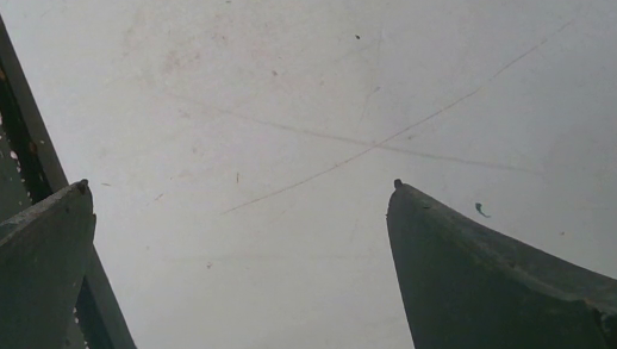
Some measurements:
Operator: Which is the closer of the two, point (587, 279) or point (290, 26)? Answer in JSON.
Robot: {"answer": "point (587, 279)"}
Operator: Distance of point (122, 148) from the lens in mm? Answer in JSON.
Robot: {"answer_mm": 352}
Operator: What's the depth to point (230, 185) in mm? Answer in JSON.
Robot: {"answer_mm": 352}
Operator: Report the depth value at point (207, 67). Answer in mm. Answer in JSON.
Robot: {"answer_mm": 350}
Operator: Is the camera more than 200 mm away from point (218, 66)? Answer in JSON.
Robot: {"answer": true}
Operator: Estimate how far from the lens point (324, 94) is. Answer in mm. Answer in JSON.
Robot: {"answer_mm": 350}
Operator: Tell me how far it is between point (230, 185) and point (290, 26). Answer in mm. Answer in JSON.
Robot: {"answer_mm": 116}
